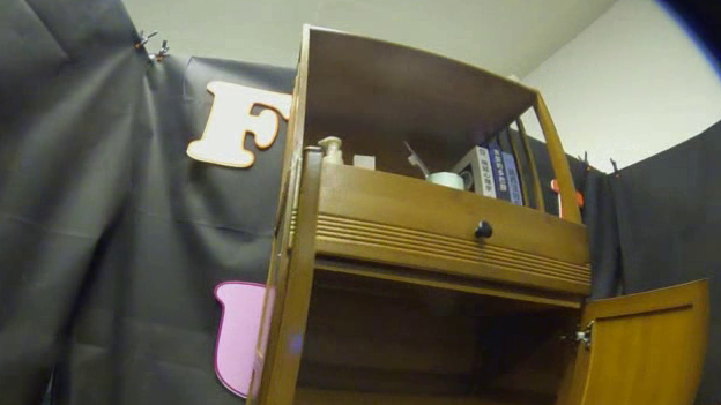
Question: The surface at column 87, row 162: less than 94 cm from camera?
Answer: Yep.

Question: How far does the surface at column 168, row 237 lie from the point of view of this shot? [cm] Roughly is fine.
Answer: 76 cm.

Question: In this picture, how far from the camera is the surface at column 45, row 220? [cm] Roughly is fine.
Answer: 44 cm.

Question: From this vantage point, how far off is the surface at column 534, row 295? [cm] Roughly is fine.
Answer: 56 cm.

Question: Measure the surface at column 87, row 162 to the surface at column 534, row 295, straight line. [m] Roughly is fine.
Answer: 0.86 m.

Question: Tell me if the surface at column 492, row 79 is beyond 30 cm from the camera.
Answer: Yep.

